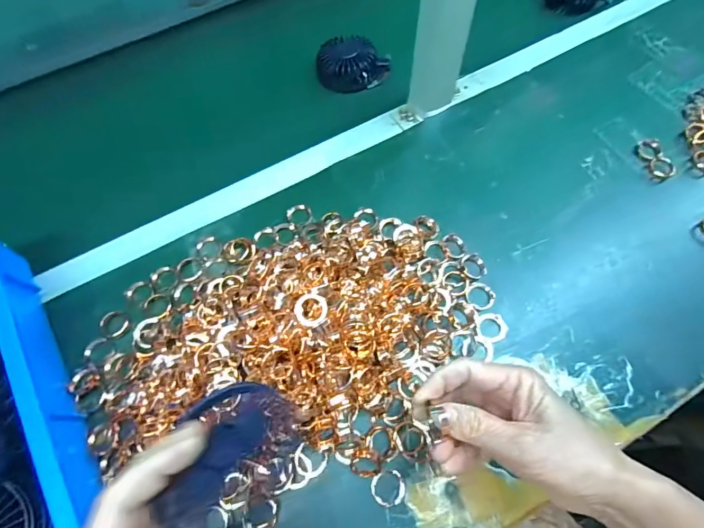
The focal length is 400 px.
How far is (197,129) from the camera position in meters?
0.886

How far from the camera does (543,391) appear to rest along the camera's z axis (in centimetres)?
26.9

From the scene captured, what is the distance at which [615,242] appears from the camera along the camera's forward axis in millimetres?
431

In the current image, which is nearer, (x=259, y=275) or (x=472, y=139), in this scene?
(x=259, y=275)

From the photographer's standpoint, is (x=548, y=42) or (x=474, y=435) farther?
(x=548, y=42)

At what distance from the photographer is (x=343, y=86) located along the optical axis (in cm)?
55.3

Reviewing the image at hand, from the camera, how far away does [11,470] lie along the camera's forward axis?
0.310 meters

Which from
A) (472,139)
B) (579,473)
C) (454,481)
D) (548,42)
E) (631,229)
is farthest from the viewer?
(548,42)

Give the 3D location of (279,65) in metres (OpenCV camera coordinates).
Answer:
(-0.164, -0.446, 0.897)

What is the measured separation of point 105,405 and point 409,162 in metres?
0.406

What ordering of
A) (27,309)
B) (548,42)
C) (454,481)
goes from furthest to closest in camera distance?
1. (548,42)
2. (27,309)
3. (454,481)

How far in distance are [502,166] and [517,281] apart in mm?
145

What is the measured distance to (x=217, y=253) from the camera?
0.436m

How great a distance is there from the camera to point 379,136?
0.510m

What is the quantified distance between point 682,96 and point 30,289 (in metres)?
0.784

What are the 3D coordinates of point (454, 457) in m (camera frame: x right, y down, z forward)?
(0.069, 0.130, 0.268)

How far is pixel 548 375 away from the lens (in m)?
0.376

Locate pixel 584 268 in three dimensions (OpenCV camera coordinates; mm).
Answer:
(245, 5, 420)

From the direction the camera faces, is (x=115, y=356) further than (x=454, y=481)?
Yes

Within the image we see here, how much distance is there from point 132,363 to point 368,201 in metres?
0.295

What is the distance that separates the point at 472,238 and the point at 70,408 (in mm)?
420

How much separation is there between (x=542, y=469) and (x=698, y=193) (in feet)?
1.320

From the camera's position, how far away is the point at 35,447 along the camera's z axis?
0.288 m
